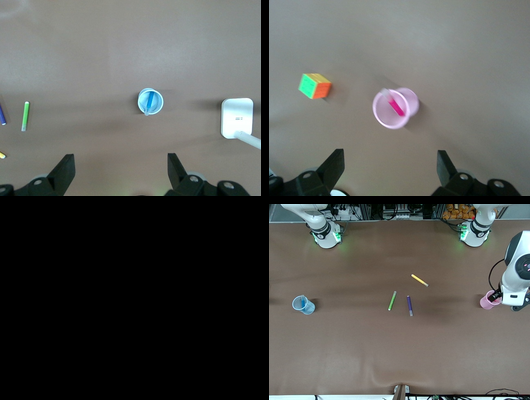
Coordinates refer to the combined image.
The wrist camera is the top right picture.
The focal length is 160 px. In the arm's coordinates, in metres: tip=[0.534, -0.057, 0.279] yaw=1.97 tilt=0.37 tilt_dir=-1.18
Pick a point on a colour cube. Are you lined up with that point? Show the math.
Colour cube: at (315, 86)
Spot straight below the gripper: (434, 114)
Error right in the picture ≈ -0.349 m
Error up in the picture ≈ 0.080 m
Picture right, in the arm's axes = (cos(yaw), sin(yaw)) = (cos(1.97), sin(1.97)) = (-0.389, 0.921)
Picture up, in the arm's axes = (-sin(yaw), cos(yaw)) = (-0.921, -0.389)
Move = error right × picture right + error up × picture up = -0.349 × (-0.389, 0.921) + 0.080 × (-0.921, -0.389) = (0.062, -0.353) m
New position = tip + move = (0.534, -0.057) + (0.062, -0.353) = (0.596, -0.410) m
Length of the move = √(0.062² + (-0.353)²) = 0.358 m
Lined up (within 0.02 m)? 0.358 ≥ 0.02, so no
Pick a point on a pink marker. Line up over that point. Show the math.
Pink marker: at (396, 107)
Spot straight below the gripper: (434, 114)
Error right in the picture ≈ -0.087 m
Error up in the picture ≈ 0.024 m
Picture right, in the arm's axes = (cos(yaw), sin(yaw)) = (cos(1.97), sin(1.97)) = (-0.389, 0.921)
Picture up, in the arm's axes = (-sin(yaw), cos(yaw)) = (-0.921, -0.389)
Move = error right × picture right + error up × picture up = -0.087 × (-0.389, 0.921) + 0.024 × (-0.921, -0.389) = (0.012, -0.089) m
New position = tip + move = (0.534, -0.057) + (0.012, -0.089) = (0.546, -0.146) m
Length of the move = √(0.012² + (-0.089)²) = 0.090 m
Lined up already (within 0.02 m)? 0.090 ≥ 0.02, so no
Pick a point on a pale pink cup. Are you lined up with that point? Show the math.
Pale pink cup: at (380, 114)
Spot straight below the gripper: (434, 114)
Error right in the picture ≈ -0.120 m
Error up in the picture ≈ 0.007 m
Picture right, in the arm's axes = (cos(yaw), sin(yaw)) = (cos(1.97), sin(1.97)) = (-0.389, 0.921)
Picture up, in the arm's axes = (-sin(yaw), cos(yaw)) = (-0.921, -0.389)
Move = error right × picture right + error up × picture up = -0.120 × (-0.389, 0.921) + 0.007 × (-0.921, -0.389) = (0.040, -0.113) m
New position = tip + move = (0.534, -0.057) + (0.040, -0.113) = (0.574, -0.170) m
Length of the move = √(0.040² + (-0.113)²) = 0.120 m
Lined up (within 0.02 m)? 0.120 ≥ 0.02, so no
